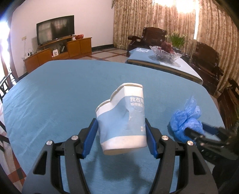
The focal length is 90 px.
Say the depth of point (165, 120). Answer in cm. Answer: 20.6
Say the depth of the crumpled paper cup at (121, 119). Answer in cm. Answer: 9.0
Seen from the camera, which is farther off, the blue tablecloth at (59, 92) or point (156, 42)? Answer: point (156, 42)
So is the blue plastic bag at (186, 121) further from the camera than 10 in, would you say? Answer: no
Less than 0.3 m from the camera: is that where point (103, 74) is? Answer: no
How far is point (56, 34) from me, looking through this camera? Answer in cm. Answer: 153.2
